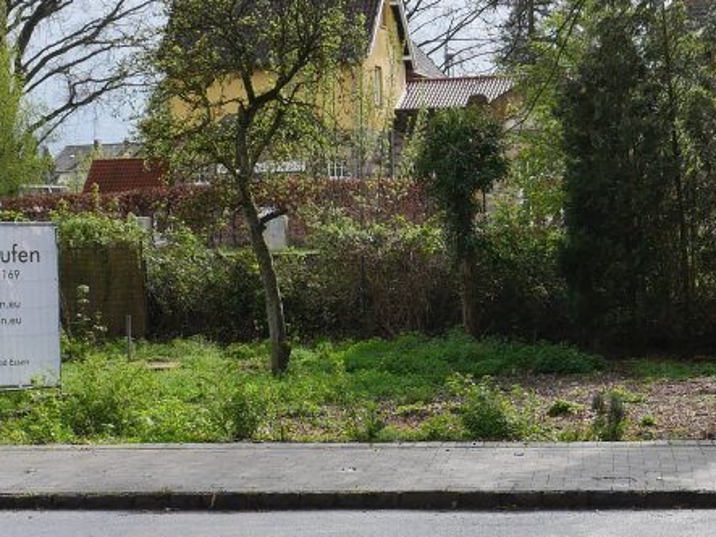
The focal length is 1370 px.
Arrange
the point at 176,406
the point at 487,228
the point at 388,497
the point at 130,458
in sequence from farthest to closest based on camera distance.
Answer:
1. the point at 487,228
2. the point at 176,406
3. the point at 130,458
4. the point at 388,497

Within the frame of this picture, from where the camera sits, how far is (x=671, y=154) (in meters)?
20.8

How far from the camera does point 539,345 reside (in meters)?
20.6

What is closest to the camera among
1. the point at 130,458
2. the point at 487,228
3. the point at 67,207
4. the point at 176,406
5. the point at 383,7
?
the point at 130,458

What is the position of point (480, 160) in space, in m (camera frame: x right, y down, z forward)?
(1.87, -1.64, 21.27)

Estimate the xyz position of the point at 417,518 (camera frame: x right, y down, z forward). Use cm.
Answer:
(37, 156, 855)

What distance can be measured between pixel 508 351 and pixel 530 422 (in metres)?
7.30

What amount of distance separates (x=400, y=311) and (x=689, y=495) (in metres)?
13.8

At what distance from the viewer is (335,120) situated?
65.2 feet

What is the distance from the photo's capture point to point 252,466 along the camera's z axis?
10282 millimetres

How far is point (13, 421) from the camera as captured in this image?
1359 centimetres

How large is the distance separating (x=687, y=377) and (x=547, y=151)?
5448mm

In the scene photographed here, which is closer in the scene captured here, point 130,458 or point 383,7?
point 130,458

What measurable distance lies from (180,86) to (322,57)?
6.12 ft

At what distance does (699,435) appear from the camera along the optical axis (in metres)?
12.2

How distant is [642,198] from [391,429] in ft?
30.4

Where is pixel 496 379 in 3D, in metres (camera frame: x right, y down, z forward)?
(1.81, 1.46, 18.14)

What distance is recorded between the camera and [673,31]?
68.8ft

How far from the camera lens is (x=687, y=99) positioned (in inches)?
821

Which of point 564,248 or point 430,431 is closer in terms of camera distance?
point 430,431

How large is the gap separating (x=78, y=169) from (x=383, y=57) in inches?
468

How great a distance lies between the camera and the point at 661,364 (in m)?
19.7

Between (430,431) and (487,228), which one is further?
(487,228)
